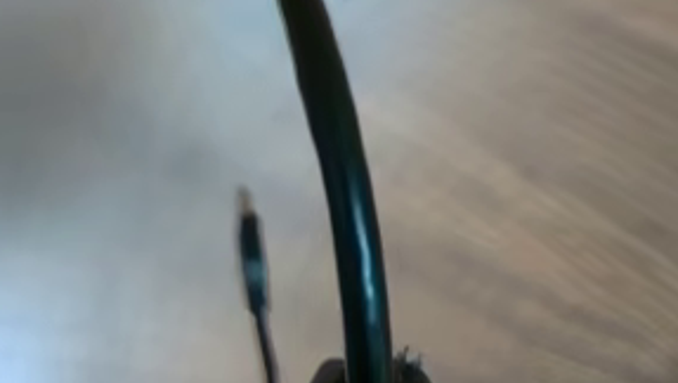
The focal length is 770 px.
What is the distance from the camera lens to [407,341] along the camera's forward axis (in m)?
0.45

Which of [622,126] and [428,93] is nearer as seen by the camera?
[428,93]

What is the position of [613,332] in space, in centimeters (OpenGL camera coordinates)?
(17.6, -9.0, -49.0)

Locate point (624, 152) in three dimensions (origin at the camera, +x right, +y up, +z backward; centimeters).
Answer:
(17.3, 2.4, -45.4)

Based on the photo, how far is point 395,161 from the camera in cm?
41.8

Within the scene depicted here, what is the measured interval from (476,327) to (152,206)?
202 millimetres

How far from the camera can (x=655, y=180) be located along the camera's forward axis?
46.5 cm

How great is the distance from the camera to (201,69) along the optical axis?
0.38 metres

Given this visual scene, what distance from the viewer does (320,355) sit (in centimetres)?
44.1

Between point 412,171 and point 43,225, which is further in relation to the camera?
point 412,171

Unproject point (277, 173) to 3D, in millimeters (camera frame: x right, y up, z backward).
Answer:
(-31, 10, -403)

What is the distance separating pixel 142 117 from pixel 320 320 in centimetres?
14.8

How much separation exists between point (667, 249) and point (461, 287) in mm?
142

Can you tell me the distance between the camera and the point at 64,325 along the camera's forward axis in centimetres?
39.9

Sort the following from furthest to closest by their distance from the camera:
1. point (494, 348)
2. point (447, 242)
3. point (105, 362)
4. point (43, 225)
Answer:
point (494, 348) → point (447, 242) → point (105, 362) → point (43, 225)

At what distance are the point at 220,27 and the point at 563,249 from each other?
0.792 feet

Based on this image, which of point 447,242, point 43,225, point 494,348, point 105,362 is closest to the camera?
point 43,225

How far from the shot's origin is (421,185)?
425mm

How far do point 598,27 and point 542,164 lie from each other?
8.5 cm

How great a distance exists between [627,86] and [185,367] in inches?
11.67

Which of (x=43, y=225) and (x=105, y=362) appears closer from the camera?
(x=43, y=225)

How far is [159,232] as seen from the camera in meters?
0.40

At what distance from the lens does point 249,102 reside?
389 millimetres
